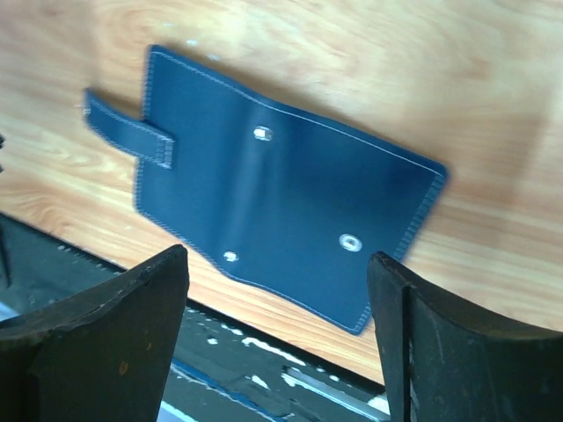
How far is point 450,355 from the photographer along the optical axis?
6.7 cm

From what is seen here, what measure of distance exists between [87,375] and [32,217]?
1.003ft

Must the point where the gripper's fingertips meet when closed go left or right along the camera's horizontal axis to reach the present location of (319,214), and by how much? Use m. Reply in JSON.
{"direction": "right", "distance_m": 0.020}

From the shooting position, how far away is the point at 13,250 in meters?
0.362

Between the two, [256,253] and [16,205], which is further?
[16,205]

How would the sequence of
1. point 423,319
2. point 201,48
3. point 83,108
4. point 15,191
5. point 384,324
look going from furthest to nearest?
point 15,191, point 83,108, point 201,48, point 384,324, point 423,319

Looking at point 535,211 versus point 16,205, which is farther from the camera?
point 16,205

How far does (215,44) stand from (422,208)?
0.125 m

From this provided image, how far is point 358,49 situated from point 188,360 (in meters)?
0.255

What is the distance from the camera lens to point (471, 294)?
0.169 meters

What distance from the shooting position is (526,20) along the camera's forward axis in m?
0.124

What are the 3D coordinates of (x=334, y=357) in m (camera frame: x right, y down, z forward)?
(0.032, 0.087, 0.223)

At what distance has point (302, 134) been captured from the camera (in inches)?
6.68

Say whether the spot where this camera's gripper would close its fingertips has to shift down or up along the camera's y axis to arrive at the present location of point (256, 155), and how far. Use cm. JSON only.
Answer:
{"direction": "up", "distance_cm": 4.4}

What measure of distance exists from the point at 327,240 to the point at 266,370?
122mm

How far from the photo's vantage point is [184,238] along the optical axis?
0.748 feet

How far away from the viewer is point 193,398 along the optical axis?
30.8 centimetres

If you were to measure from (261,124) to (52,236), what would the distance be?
0.815 ft

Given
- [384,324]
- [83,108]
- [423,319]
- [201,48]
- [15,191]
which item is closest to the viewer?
[423,319]

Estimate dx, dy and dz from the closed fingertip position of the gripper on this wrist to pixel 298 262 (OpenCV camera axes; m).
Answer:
(0.011, 0.010, 0.048)

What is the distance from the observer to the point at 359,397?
0.226 metres

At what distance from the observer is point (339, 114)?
167 mm

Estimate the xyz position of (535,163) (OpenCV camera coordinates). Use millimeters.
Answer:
(96, -18, 138)

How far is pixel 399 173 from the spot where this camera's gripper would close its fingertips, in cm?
6.3

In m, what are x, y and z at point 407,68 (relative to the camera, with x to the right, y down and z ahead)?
(0.050, -0.056, 0.147)

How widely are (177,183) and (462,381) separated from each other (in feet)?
0.594
